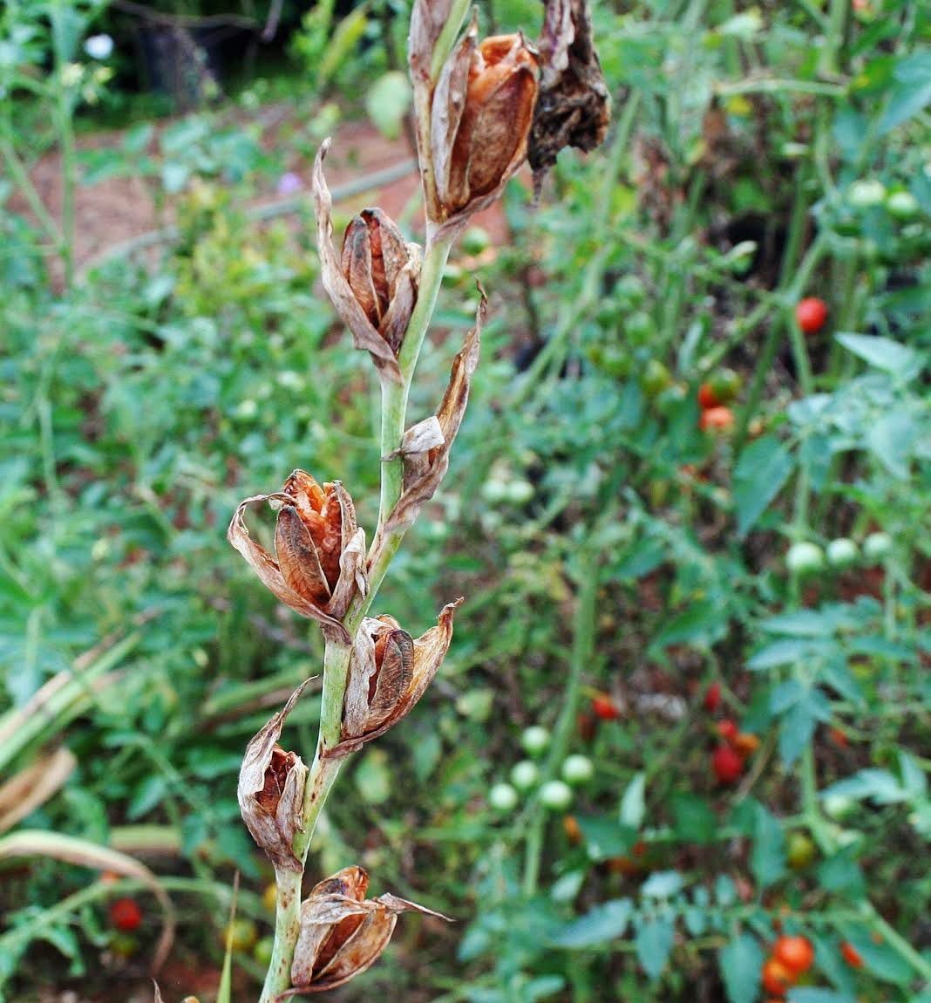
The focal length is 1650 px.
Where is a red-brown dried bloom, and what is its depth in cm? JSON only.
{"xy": [480, 122], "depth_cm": 28.6}
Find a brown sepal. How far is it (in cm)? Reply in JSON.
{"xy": [339, 280], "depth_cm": 29.1}
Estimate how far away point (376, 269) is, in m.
0.30
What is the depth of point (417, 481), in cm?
28.9
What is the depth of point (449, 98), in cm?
28.2
